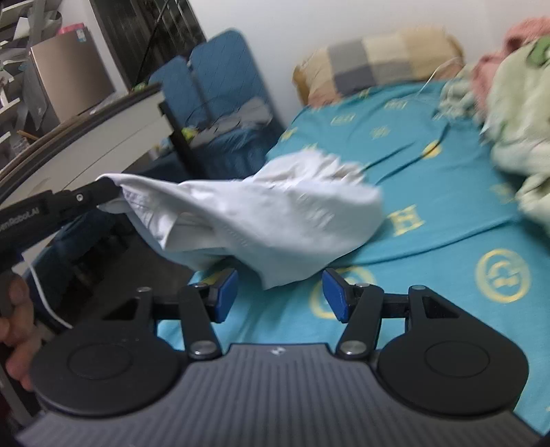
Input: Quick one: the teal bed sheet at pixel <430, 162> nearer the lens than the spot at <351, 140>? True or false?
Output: True
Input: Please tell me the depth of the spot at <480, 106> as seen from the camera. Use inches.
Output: 16.1 in
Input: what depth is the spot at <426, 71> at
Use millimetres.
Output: 756 mm
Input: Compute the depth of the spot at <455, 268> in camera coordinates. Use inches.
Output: 9.3 in
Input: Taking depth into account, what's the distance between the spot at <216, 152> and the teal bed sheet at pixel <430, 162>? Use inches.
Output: 36.8 in
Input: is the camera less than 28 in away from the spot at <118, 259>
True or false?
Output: False
